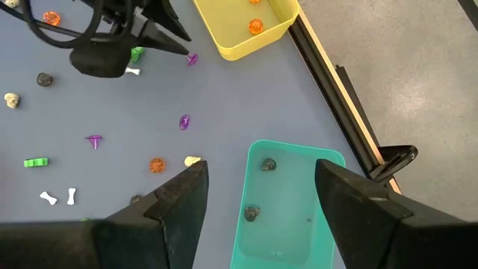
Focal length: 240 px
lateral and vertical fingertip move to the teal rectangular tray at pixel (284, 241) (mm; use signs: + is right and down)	+61, +226
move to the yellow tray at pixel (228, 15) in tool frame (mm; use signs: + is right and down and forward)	-27, -98, +345
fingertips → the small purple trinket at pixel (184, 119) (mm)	293
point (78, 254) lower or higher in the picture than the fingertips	lower
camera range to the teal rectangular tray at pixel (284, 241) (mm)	367
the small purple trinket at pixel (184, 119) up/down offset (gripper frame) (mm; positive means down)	+57
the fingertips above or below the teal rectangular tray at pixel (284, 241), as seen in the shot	above
